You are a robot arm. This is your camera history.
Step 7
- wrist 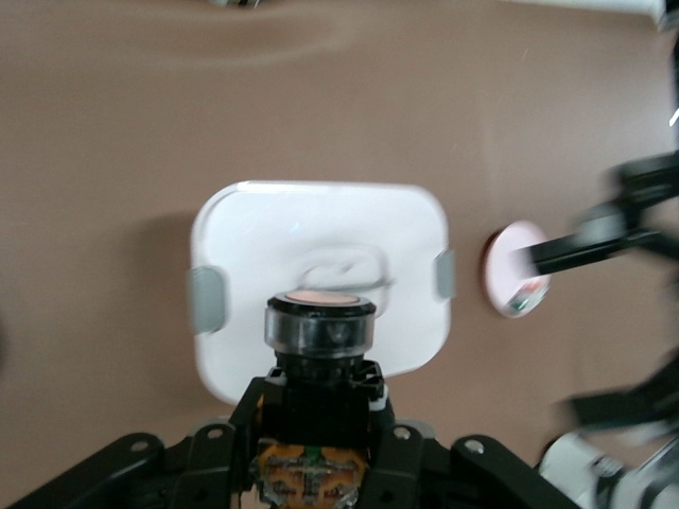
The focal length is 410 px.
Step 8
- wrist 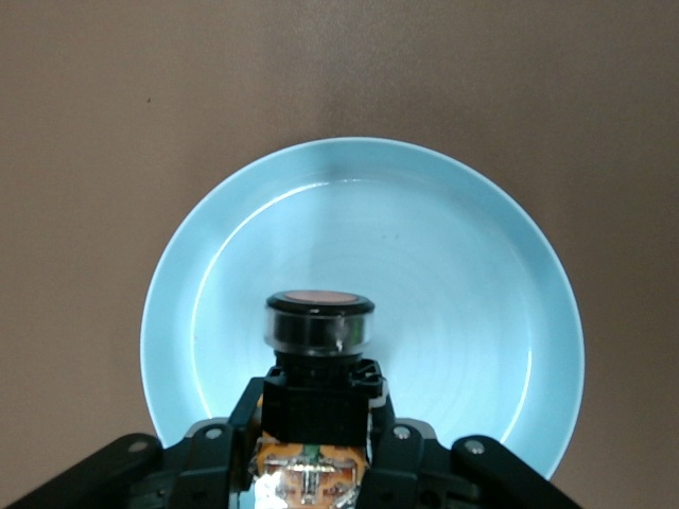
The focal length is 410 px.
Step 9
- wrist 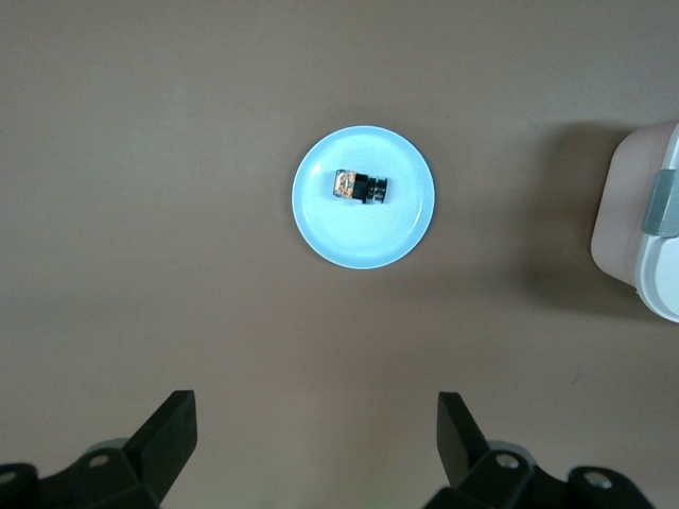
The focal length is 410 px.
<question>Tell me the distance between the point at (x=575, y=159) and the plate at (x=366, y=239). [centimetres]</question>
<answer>29.7 cm</answer>
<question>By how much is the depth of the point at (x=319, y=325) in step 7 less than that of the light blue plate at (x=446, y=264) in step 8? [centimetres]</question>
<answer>5.3 cm</answer>
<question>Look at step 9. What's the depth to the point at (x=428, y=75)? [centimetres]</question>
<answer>52.4 cm</answer>
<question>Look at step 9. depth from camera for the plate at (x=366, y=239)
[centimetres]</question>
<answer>56.0 cm</answer>
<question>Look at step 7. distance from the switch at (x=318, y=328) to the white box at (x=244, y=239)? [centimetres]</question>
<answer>32.1 cm</answer>
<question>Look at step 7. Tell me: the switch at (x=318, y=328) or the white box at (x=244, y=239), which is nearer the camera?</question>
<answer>The switch</answer>
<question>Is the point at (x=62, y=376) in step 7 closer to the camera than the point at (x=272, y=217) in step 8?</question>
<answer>No</answer>
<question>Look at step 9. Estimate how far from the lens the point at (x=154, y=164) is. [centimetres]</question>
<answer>54.9 cm</answer>
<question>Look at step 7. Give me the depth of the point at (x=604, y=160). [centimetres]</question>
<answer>99.6 cm</answer>
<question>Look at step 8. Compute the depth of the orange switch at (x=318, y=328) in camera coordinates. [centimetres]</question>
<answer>12.8 cm</answer>
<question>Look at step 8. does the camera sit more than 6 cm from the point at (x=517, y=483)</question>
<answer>Yes</answer>
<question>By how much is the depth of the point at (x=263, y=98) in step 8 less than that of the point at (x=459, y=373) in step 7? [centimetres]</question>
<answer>59.6 cm</answer>
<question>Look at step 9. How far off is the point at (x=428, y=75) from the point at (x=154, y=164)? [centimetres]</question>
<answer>37.9 cm</answer>
